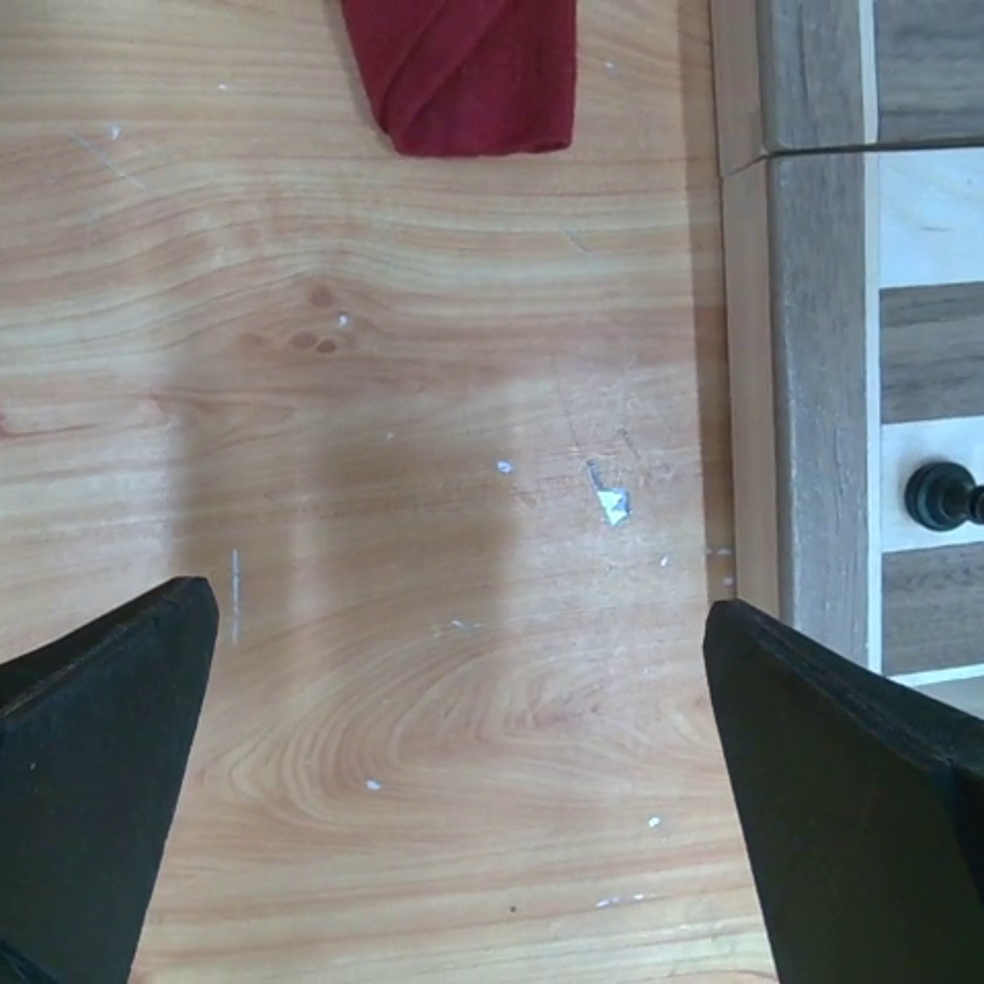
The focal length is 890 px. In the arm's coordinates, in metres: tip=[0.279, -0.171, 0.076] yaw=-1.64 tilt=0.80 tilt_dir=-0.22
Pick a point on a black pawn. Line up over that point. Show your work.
Black pawn: pixel (948, 503)
Going straight down, the gripper lands at: (420, 555)
Gap right in the picture ≈ 0.111 m
Gap up in the picture ≈ 0.017 m
Picture right, in the arm's axes = (cos(yaw), sin(yaw)) = (cos(-1.64), sin(-1.64)) = (-0.069, -0.998)
Picture up, in the arm's axes = (-sin(yaw), cos(yaw)) = (0.998, -0.069)
Move = gap right · picture right + gap up · picture up = 0.111 · (-0.069, -0.998) + 0.017 · (0.998, -0.069) = (0.009, -0.112) m
Target = tip + move = (0.279, -0.171) + (0.009, -0.112) = (0.288, -0.283) m
Length of the move = √(0.009² + (-0.112)²) = 0.112 m
Lined up before the move (within 0.02 m)? 0.112 ≥ 0.02, so no
